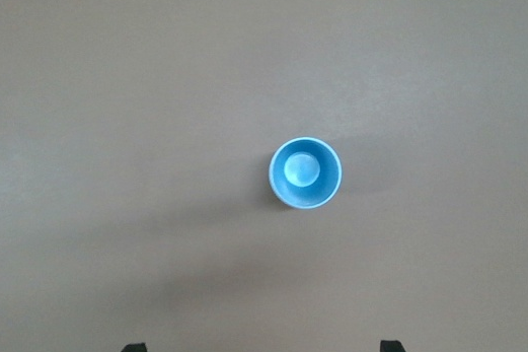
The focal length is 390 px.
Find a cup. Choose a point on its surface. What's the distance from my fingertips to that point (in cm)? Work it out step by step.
Where the fingertips would meet: pixel (264, 348), depth ≈ 16.4 cm
Cup: pixel (306, 172), depth ≈ 53.2 cm
Ahead = object depth - fingertip depth = 53.2 - 16.4 = 36.8 cm
Right of the fingertips ≈ 3.3 cm
Down from the fingertips ≈ -10.4 cm
Distance = sqrt(ahead^2 + right^2 + down^2) = sqrt(36.8^2 + 3.3^2 + (-10.4)^2) = 38.4 cm
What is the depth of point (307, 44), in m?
0.511
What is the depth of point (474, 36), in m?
0.508
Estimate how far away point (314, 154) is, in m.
0.517
